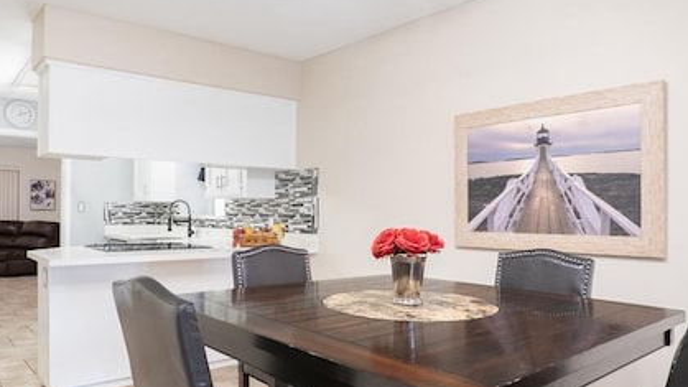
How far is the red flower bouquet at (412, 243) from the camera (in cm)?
174.3
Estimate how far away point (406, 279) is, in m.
1.794
